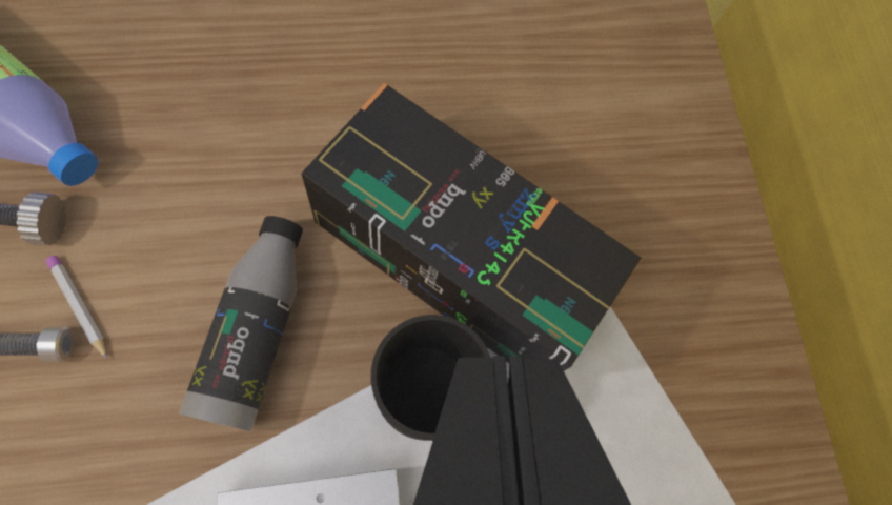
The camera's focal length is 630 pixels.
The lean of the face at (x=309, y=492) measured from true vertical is 90 deg.
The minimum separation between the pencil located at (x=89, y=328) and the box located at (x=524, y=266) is 174 mm.
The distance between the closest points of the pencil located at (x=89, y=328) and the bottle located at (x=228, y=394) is 71 mm.
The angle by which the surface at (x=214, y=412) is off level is 8 deg.
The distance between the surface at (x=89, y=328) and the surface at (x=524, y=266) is 314 mm.
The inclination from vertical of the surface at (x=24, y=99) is 56 deg.
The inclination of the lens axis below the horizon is 70 deg.
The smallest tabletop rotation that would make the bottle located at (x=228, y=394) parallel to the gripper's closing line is 78 deg.
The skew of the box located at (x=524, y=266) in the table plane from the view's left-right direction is 36 deg.
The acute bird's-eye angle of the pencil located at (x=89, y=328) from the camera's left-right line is 55 deg.
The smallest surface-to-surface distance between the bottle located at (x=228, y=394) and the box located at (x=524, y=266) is 15 mm.
